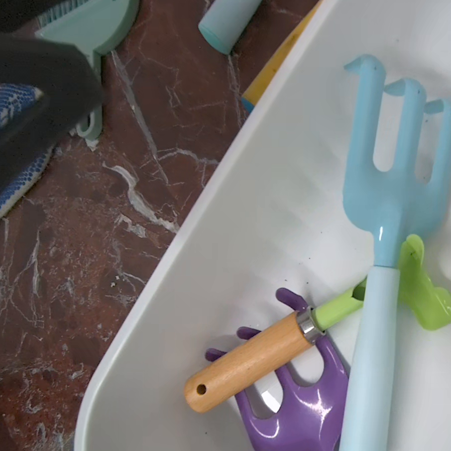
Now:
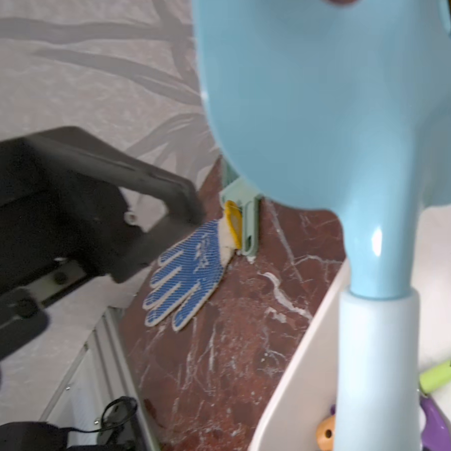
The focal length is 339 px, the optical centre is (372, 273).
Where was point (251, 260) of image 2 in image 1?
[93, 145]
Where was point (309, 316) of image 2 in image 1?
[176, 230]
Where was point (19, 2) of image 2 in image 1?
out of view
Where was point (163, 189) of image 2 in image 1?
moved
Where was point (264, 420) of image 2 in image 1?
[97, 376]
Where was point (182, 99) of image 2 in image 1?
out of view
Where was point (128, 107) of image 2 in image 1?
out of view
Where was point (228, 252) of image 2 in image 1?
hidden
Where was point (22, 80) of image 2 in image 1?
out of view
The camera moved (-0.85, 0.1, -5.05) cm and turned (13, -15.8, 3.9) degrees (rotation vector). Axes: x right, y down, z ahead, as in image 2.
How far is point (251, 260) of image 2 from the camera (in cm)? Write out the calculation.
Same point in image 1: (93, 145)
Lens distortion: small, but non-square pixels can throw off triangulation
Depth ≈ 42.1 cm
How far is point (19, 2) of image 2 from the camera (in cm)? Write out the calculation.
Same point in image 1: out of view, so can't triangulate
Depth ≈ 42.0 cm
